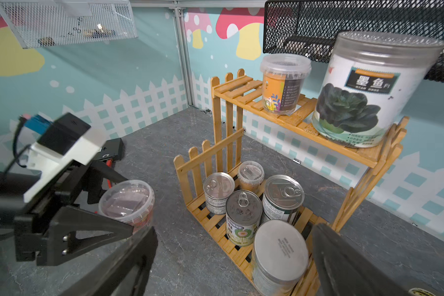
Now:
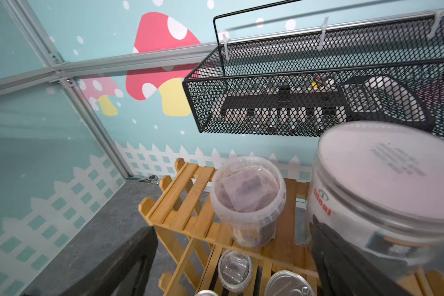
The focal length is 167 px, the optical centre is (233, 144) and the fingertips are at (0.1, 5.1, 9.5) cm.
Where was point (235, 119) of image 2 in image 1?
[292, 48]
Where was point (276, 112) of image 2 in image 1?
[327, 48]
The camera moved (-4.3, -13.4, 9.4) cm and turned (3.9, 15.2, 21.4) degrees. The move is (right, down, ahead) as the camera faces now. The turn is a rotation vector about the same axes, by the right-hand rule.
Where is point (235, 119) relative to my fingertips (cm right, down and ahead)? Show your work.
Match in image 1: (292, 48)
Lens distortion: small, but non-square pixels can throw off triangulation
Depth: about 26.5 cm
Right of the camera: about 0.3 cm
Down from the camera: about -3.7 cm
Offset = (right, down, depth) - fingertips = (0.3, -3.7, 26.5) - (0.1, 5.1, 9.5) = (0.2, -8.8, 17.0) cm
If I closed now, would that point be between the fingertips? no
